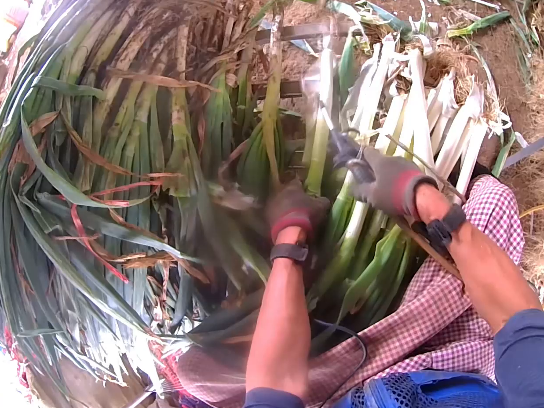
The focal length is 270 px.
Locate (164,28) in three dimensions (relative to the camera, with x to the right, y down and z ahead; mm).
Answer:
(-236, -368, 449)

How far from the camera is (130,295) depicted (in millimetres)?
428

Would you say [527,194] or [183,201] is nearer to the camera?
[183,201]

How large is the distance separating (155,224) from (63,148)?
22.0 centimetres

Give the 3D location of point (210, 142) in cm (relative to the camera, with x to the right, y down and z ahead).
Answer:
(-13.0, -12.7, 54.3)

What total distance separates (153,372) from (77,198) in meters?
0.45

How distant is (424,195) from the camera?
305mm

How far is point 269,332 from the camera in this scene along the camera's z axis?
12.22 inches

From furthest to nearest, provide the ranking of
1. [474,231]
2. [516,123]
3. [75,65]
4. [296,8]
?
[296,8], [516,123], [75,65], [474,231]

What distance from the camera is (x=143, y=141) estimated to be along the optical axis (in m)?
0.43

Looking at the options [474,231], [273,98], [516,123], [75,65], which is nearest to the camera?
[474,231]

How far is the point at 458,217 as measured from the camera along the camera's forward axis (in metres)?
0.28

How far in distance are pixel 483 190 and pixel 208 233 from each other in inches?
19.43

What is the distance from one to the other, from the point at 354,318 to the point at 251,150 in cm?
38.8

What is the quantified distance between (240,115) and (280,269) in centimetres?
37.5

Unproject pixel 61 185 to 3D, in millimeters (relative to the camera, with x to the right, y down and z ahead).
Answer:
(-297, -22, 293)

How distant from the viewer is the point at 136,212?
43.5 cm

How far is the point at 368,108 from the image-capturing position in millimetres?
491

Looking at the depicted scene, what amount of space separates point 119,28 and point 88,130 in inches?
9.17

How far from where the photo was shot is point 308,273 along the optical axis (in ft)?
1.41

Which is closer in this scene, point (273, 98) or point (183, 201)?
point (183, 201)

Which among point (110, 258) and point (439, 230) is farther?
point (110, 258)

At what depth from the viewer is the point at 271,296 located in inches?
13.91
